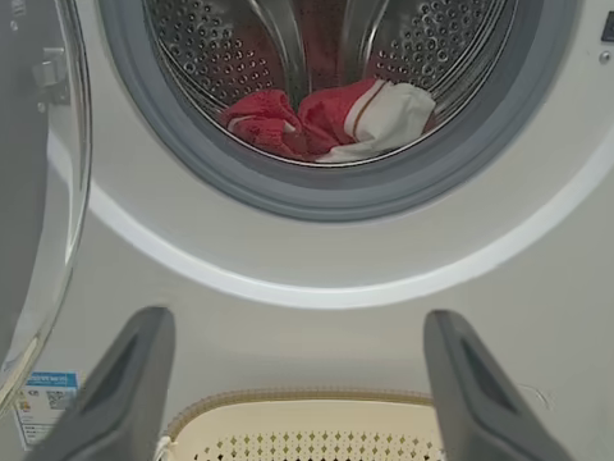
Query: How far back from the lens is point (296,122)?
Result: about 548 mm
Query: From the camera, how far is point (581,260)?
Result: about 501 mm
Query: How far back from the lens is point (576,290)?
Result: about 517 mm
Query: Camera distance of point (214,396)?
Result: about 534 mm
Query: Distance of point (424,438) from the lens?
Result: about 549 mm
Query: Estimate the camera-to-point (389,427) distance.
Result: about 550 mm
